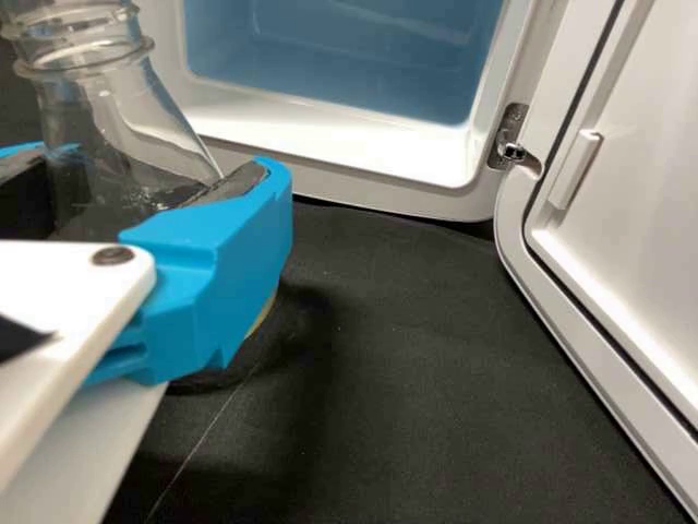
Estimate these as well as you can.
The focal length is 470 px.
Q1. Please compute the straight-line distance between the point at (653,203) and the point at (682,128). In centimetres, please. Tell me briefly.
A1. The distance separating the point at (653,203) and the point at (682,128) is roughly 2.5 centimetres.

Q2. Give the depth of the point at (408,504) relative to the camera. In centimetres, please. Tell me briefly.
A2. The distance from the camera to the point at (408,504) is 15.1 centimetres.

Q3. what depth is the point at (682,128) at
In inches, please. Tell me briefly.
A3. In this image, the depth of the point at (682,128) is roughly 6.1 inches.

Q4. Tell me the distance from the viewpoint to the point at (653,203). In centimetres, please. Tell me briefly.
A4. The range from the camera to the point at (653,203) is 16.3 centimetres.

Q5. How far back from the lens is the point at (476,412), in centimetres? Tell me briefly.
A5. From the lens, the point at (476,412) is about 18.0 centimetres away.

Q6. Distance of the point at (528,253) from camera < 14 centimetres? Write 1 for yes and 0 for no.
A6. 0

